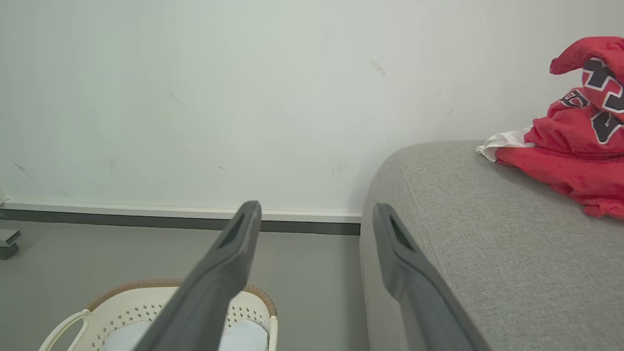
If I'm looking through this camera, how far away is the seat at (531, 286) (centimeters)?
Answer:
About 22 cm.
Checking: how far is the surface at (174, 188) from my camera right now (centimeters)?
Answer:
About 75 cm.
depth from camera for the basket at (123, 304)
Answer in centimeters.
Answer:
About 46 cm.
